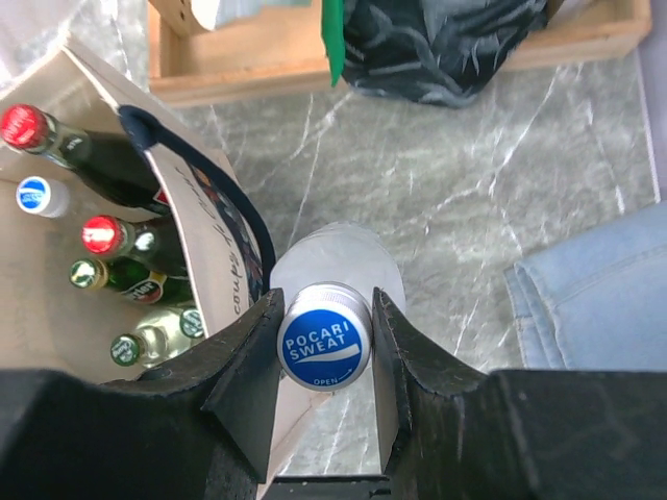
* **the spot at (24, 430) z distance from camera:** 33 millimeters.
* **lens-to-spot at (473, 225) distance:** 485 millimeters.
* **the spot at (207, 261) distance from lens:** 271 millimeters.
